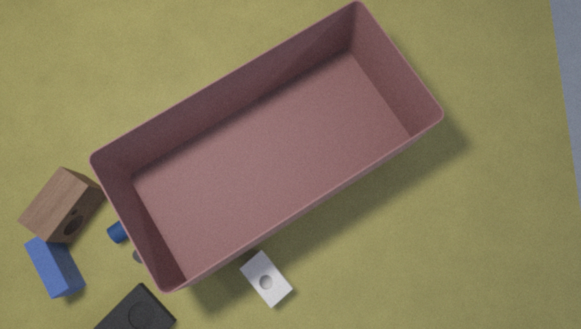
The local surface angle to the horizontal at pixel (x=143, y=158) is 90 degrees.
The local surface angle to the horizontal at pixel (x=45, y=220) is 0 degrees.
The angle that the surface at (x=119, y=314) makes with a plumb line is 90 degrees.
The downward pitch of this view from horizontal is 78 degrees.
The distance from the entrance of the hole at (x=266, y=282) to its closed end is 1.6 cm.
